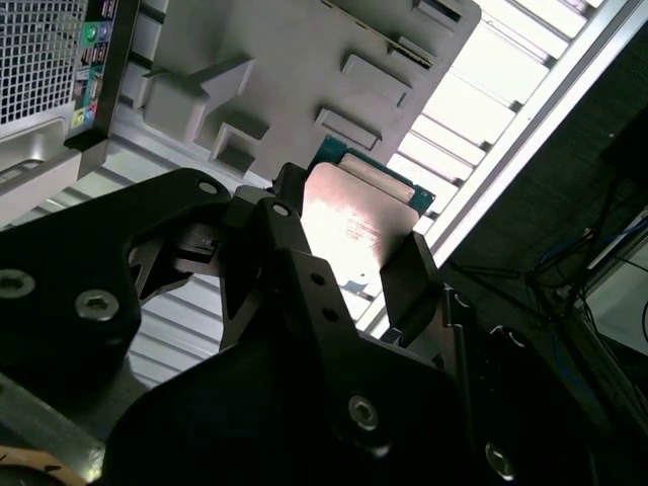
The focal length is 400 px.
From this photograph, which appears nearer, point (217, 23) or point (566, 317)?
point (217, 23)

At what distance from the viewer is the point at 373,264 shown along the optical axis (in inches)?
6.09

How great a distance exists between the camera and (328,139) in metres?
0.133

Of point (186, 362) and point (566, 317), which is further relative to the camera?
point (566, 317)

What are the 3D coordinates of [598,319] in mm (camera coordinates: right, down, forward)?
(897, 255, 1289)

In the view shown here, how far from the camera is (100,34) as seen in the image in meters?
0.304

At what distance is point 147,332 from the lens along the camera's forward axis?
0.504 m

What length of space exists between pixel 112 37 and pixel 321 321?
34.4 cm

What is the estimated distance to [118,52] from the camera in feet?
1.059

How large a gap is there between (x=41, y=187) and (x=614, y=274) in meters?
1.424

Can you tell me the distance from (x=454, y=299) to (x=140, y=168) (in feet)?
1.188

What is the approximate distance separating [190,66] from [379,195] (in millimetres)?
270

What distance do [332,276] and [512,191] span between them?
4.224ft

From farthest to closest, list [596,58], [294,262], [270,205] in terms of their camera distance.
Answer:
[596,58] > [270,205] > [294,262]

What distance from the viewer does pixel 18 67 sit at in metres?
0.239

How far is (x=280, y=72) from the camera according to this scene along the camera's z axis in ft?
1.090

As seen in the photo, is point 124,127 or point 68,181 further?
point 124,127

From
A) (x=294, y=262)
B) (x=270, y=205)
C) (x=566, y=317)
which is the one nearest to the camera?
(x=294, y=262)

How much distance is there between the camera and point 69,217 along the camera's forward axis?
0.251ft

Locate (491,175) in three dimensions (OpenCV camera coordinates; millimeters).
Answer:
(156, -60, 369)

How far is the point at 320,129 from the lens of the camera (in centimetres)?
35.1

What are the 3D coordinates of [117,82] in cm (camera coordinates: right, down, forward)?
(-17.2, -13.3, 33.4)

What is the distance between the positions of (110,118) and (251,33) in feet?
0.479
